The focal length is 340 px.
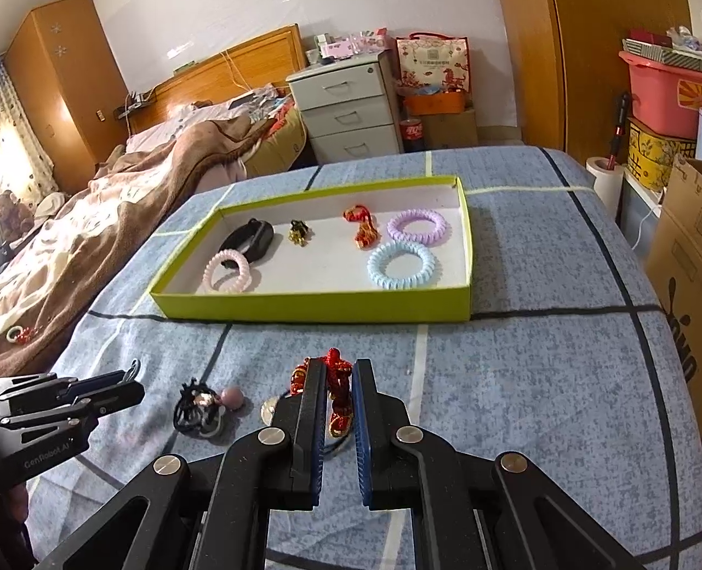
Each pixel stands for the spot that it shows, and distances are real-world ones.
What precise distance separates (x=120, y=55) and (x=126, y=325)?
8.546 feet

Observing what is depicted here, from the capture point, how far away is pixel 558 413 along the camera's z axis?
0.149m

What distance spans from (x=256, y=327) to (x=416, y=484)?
211 millimetres

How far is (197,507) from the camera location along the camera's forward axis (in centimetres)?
5.9

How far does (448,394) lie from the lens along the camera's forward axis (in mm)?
180

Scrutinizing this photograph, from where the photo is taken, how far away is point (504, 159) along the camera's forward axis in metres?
0.362

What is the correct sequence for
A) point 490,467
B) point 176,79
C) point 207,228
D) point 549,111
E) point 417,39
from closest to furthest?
point 490,467 < point 207,228 < point 549,111 < point 417,39 < point 176,79

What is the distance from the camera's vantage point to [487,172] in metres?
0.346

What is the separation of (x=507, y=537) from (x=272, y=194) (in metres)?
0.453

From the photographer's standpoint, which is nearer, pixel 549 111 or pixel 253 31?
pixel 549 111

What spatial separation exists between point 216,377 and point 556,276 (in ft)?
0.861

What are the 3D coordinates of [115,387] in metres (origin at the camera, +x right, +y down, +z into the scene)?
(-0.158, 0.070, 0.180)

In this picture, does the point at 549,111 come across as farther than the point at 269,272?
Yes

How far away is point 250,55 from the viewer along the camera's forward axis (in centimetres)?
147.6

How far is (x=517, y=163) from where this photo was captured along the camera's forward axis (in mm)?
349

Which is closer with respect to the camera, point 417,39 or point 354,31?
point 417,39

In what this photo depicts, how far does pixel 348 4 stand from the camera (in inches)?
50.20

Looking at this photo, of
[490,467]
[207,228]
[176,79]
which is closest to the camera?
[490,467]

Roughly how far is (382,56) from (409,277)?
131.7 cm

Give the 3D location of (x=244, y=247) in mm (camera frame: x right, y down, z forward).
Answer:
(-115, -41, 353)

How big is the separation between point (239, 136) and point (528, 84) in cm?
119.3

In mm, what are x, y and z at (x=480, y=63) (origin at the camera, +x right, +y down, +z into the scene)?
(672, -1118, 1350)

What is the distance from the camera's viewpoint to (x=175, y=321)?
290mm
